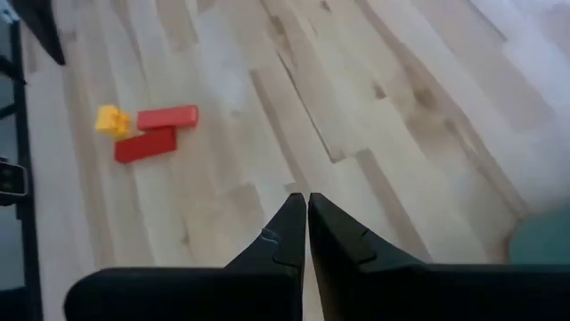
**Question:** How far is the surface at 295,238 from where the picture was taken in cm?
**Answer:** 7.0cm

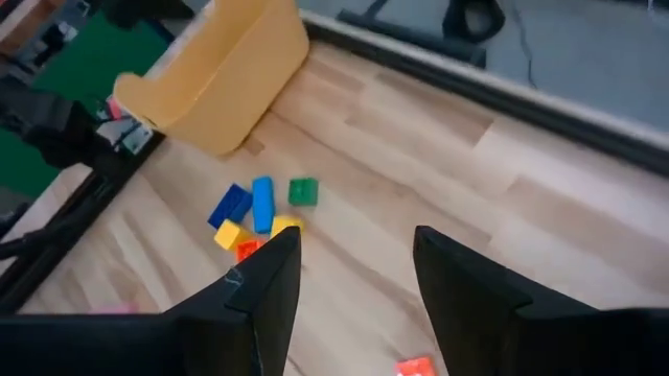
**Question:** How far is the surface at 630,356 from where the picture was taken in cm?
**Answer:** 3.9cm

